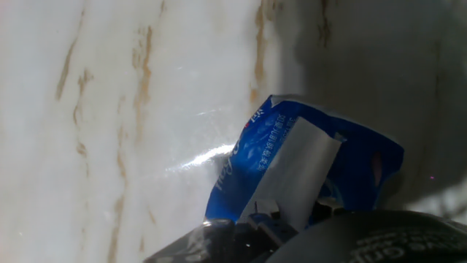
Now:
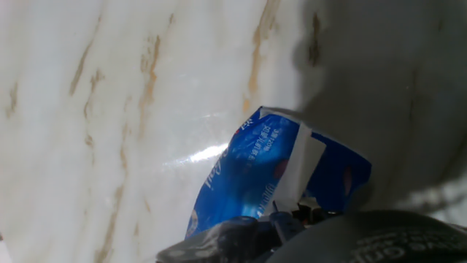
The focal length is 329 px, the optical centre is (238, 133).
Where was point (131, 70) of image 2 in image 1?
[123, 67]
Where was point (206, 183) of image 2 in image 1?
[216, 186]
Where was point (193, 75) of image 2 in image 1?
[192, 67]
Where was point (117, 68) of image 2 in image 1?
[107, 66]
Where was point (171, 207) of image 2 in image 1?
[178, 217]
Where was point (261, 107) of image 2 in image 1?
[271, 96]
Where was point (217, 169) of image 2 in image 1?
[227, 168]
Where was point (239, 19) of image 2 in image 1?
[239, 0]
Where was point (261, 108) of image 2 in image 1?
[271, 96]
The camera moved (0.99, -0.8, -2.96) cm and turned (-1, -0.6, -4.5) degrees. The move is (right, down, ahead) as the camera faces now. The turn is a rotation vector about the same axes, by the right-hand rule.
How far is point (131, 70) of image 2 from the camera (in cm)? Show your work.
In image 1: (123, 67)
Lens distortion: small
Corrected for the turn = (123, 67) rotated by (1, 0.6, 4.5) degrees = (132, 53)
Disparity in y = 53 − 70 = -17 px
Pixels from centre = 53 − 133 = -80 px
Depth = (focal length × move down − pixels from centre × move ahead) ÷ disparity = (329 × (-0.8) − (-80) × (-2.96)) ÷ (-17) = (-263.2 − 236.8) ÷ (-17) = -500 ÷ (-17) = 29.4 cm
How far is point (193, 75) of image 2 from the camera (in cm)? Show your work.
In image 1: (192, 67)
Lens distortion: small
Corrected for the turn = (192, 67) rotated by (1, 0.6, 4.5) degrees = (201, 58)
Disparity in y = 58 − 75 = -17 px
Pixels from centre = 58 − 133 = -75 px
Depth = (focal length × move down − pixels from centre × move ahead) ÷ disparity = (329 × (-0.8) − (-75) × (-2.96)) ÷ (-17) = (-263.2 − 222) ÷ (-17) = -485.2 ÷ (-17) = 28.5 cm
